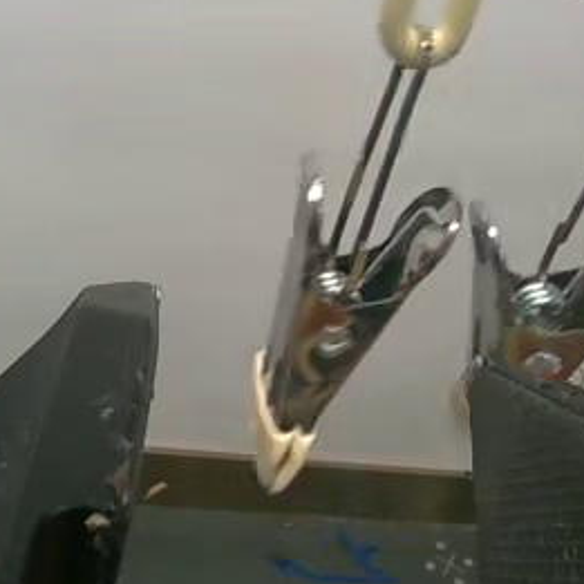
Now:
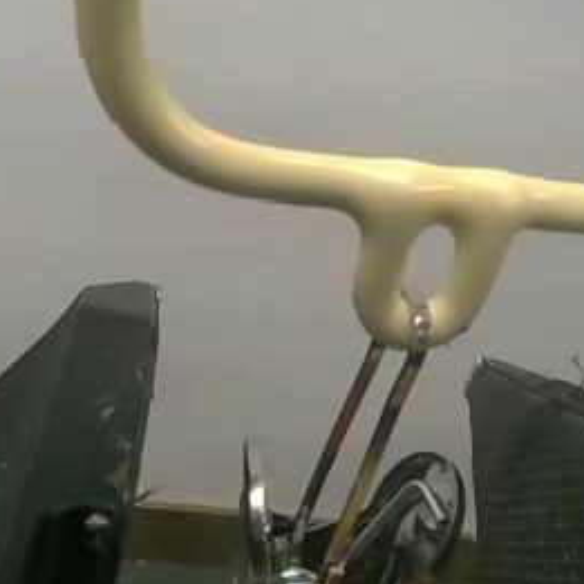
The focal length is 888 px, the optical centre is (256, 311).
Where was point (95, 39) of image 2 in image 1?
moved
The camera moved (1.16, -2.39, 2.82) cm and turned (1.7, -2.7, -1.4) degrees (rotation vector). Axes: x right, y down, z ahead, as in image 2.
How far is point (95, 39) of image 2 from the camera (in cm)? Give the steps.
In image 1: it moved, so can't triangulate
Depth by eye ≈ 8.3 cm
